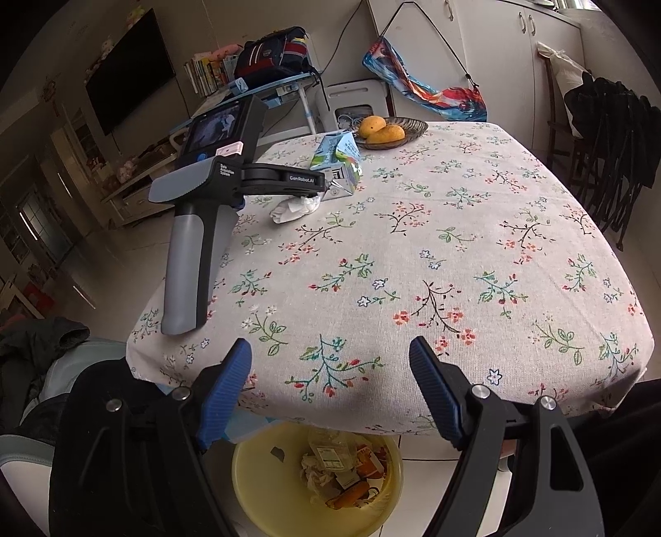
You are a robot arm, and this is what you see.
**Question:** Out of the carton @ x=336, y=162 and the worktop @ x=413, y=248, which is closer in?
**Answer:** The worktop

**Question:** Out of the surface at x=319, y=418 and the yellow bin @ x=256, y=487, which is closer in?
**Answer:** The surface at x=319, y=418

**Question:** Out of the surface at x=342, y=308 and the tissue @ x=296, y=208, which is closer in?
**Answer:** The surface at x=342, y=308

**Question:** Out of the surface at x=341, y=205 and the surface at x=478, y=120, which is closer in?
**Answer:** The surface at x=341, y=205

**Question:** Out of the surface at x=264, y=255 and the surface at x=437, y=353, which is closer in?
**Answer:** The surface at x=437, y=353

**Question:** I want to know how far the surface at x=307, y=203 is from the camera. Measure in centimetres. Roughly is fine.
**Answer:** Around 26 cm

**Question:** What's the distance between the carton @ x=336, y=162 and the tissue @ x=296, y=208? Measure in centimetres. Roughly is fine.
**Answer:** Around 7 cm

